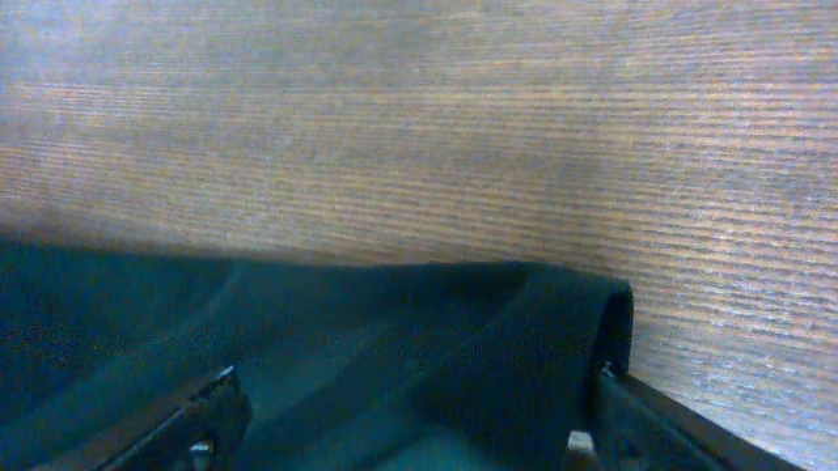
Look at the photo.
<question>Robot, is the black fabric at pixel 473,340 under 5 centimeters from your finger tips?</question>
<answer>Yes.</answer>
